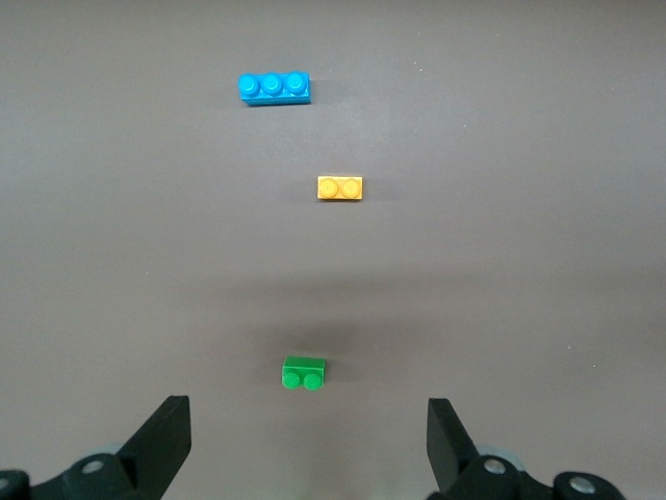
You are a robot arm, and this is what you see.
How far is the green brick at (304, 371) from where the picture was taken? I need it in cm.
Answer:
It's about 61.0 cm away.
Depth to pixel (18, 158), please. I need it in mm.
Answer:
604 mm.
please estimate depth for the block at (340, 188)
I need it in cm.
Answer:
About 56.1 cm.
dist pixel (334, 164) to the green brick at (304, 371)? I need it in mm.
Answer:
Looks like 314 mm.
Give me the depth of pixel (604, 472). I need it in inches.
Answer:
I'd say 26.3 in.
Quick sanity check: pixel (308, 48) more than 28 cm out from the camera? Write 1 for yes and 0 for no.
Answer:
1
